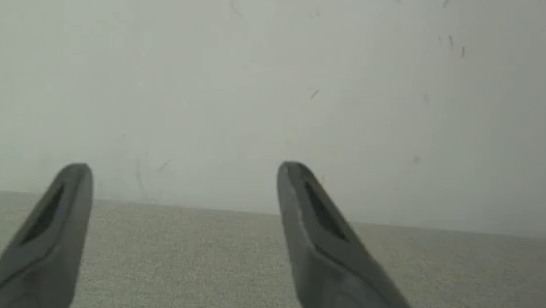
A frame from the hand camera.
Say the depth of the point at <537, 165>.
A: 1.33 metres B: 0.71 metres C: 2.48 metres
Answer:
B
Who is nearer to the camera, the point at <211, 276> or the point at <494, 27>?
A: the point at <211, 276> B: the point at <494, 27>
Answer:
A
Could you figure out which of the point at <14, 219> and the point at <134, 31> is farther away?
A: the point at <14, 219> B: the point at <134, 31>
Answer:
B
the camera and the point at <158, 161> more than 2 metres apart?
A: Yes B: No
Answer:
B
How far would I have to move to get from the point at <158, 161> to the point at <494, 27> in a straight line?
A: 0.19 metres B: 0.76 metres C: 0.30 metres D: 0.47 metres
Answer:
D
How far is the point at <379, 34> from me, looking through this camera?
A: 0.62 metres B: 0.37 metres C: 0.23 metres
Answer:
A
How far is the point at <134, 31> located from the point at <211, 276>?
A: 0.24 metres B: 0.34 metres
Answer:
B
